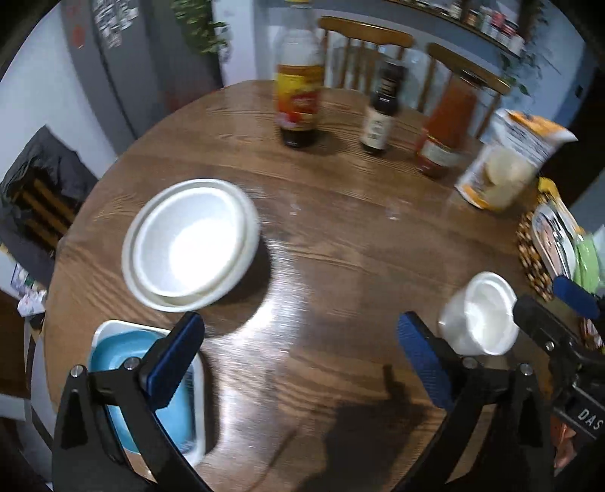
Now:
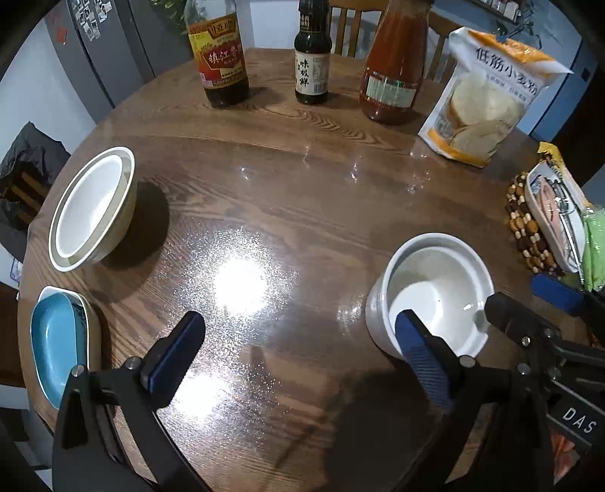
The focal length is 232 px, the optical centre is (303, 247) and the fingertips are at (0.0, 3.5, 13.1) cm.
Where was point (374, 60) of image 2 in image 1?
[433, 128]
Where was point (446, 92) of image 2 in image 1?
[482, 157]
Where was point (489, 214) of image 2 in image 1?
[502, 249]
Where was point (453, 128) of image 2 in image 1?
[485, 186]
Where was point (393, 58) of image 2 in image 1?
[449, 129]
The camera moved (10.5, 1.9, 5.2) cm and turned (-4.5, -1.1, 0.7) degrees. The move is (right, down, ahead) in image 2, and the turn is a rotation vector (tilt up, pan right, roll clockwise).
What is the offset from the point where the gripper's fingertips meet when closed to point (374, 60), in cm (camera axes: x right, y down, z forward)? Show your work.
In image 1: (433, 128)
Lens distortion: too large to triangulate
Depth ≈ 18.6 cm
Right of the camera ≈ 7.8 cm
Down from the camera ≈ -20.7 cm
From the fingertips = (right, down, depth) − fingertips = (7.8, -20.7, 18.6) − (0.0, 3.5, 13.1) = (7.8, -24.2, 5.5) cm
If I closed now, would that point be between the fingertips? no
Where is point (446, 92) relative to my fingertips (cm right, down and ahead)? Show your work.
In image 1: (482, 157)
Lens distortion: too large to triangulate
Depth ≈ 17.7 cm
Right of the camera ≈ 15.8 cm
Down from the camera ≈ -17.1 cm
From the fingertips = (right, down, depth) − fingertips = (15.8, -17.1, 17.7) − (0.0, 3.5, 13.1) = (15.8, -20.6, 4.6) cm
If I closed now, would that point be between the fingertips? no
